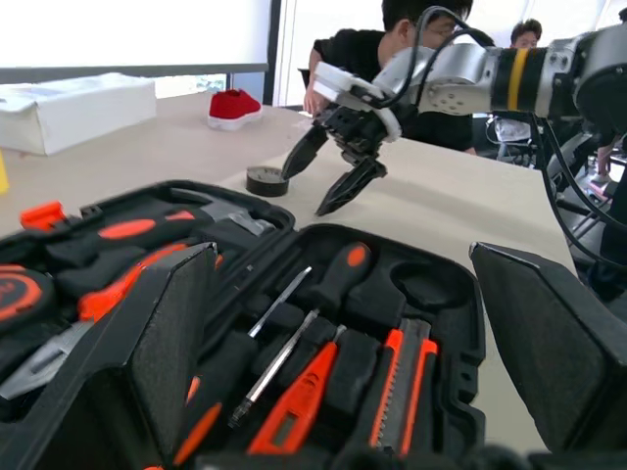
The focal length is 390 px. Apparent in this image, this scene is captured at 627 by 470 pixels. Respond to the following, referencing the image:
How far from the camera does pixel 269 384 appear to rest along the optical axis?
0.19 m

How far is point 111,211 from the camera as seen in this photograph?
29.1cm

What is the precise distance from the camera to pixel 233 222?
0.31 m

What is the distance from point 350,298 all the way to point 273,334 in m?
0.06

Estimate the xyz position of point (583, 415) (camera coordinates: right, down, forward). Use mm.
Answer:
(44, 29, 62)

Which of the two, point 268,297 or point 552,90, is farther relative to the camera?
point 552,90

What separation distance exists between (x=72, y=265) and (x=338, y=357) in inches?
6.53

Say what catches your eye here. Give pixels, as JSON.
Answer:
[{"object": "table", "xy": [446, 186]}]

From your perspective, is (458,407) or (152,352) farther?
(458,407)

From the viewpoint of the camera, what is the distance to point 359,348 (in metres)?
0.21

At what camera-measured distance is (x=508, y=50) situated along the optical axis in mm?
333

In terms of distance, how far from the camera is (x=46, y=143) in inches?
17.49

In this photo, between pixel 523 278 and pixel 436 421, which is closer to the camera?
pixel 523 278

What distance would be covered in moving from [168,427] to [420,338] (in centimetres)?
18.2

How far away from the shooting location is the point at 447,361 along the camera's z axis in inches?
8.18

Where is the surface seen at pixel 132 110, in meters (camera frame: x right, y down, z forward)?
(-0.276, -0.198, 0.595)

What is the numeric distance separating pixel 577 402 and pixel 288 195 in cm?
38.9

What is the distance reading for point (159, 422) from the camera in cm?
6.6
